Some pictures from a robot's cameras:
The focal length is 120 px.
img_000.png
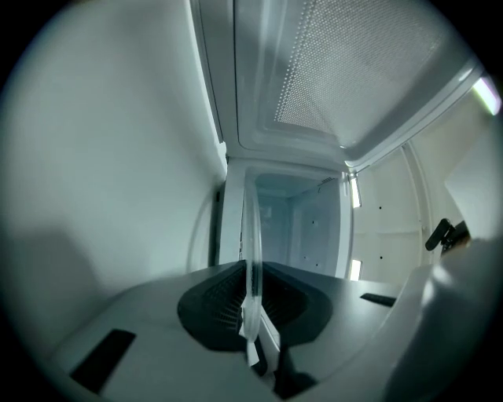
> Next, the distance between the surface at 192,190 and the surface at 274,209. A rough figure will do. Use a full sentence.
A string stretched from the surface at 192,190 to the surface at 274,209 would measure 35 centimeters.
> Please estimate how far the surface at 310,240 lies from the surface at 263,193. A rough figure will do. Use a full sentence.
Taking depth into account, the surface at 310,240 and the surface at 263,193 are 21 centimeters apart.
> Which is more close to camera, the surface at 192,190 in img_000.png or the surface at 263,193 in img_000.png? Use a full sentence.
Of the surface at 192,190 in img_000.png and the surface at 263,193 in img_000.png, the lower depth value goes to the surface at 192,190 in img_000.png.
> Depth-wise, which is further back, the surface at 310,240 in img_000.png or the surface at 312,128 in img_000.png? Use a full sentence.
Between the surface at 310,240 in img_000.png and the surface at 312,128 in img_000.png, the object deeper in the scene is the surface at 310,240 in img_000.png.
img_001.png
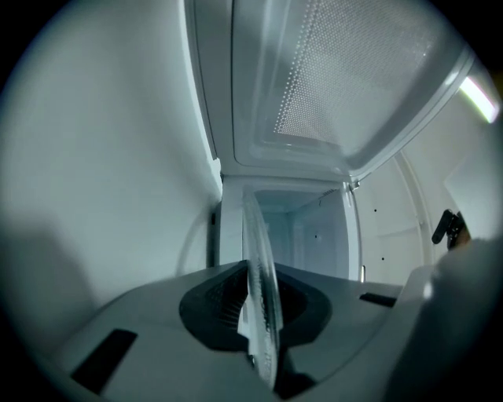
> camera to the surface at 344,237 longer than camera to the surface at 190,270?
Yes
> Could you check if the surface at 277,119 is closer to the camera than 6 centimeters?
No
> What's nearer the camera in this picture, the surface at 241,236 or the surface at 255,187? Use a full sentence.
Between the surface at 255,187 and the surface at 241,236, the nearer to the camera turns out to be the surface at 241,236.
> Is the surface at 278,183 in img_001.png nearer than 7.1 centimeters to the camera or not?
No
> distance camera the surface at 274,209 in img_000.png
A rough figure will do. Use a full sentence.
Looking through the camera, the surface at 274,209 in img_000.png is about 43 centimeters away.
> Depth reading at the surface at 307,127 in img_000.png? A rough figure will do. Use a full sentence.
Along the camera's viewing axis, the surface at 307,127 in img_000.png is 12 centimeters out.
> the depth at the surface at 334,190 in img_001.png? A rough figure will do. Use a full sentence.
From where the picture was taken, the surface at 334,190 in img_001.png is about 20 centimeters away.
